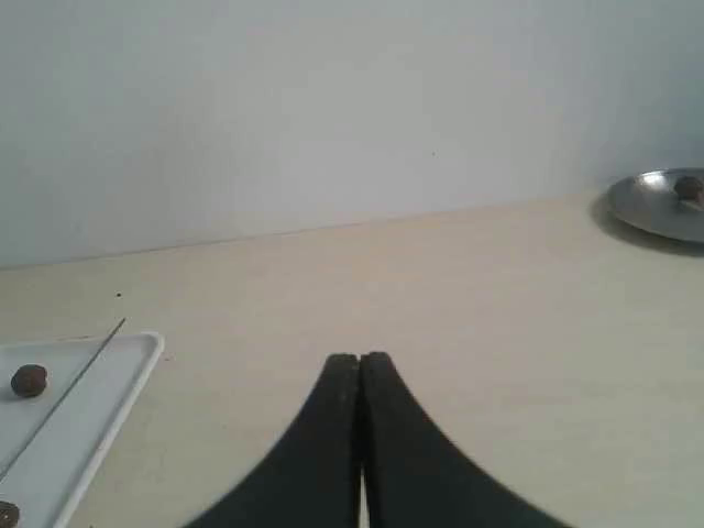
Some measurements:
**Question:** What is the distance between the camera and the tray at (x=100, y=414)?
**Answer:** 0.43 meters

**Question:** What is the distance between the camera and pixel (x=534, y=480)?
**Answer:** 0.33 meters

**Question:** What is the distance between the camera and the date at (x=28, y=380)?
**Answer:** 0.45 meters

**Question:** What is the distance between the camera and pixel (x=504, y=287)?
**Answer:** 0.51 meters

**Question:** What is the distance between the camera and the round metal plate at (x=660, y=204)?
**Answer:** 0.61 meters

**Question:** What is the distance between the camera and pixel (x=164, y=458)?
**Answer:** 0.38 meters

